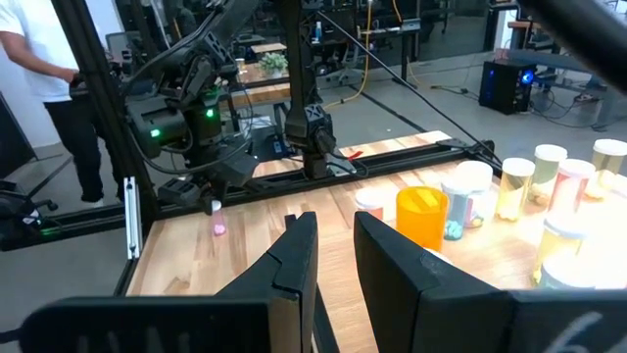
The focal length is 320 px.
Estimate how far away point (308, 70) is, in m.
0.60
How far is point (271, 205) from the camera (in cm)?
67.1
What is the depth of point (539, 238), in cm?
30.1
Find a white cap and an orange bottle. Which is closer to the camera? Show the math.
White cap: pixel (550, 152), depth: about 32.4 cm
Orange bottle: pixel (421, 200), depth: about 26.7 cm
Comparison: 26.7 < 32.4
Closer: orange bottle
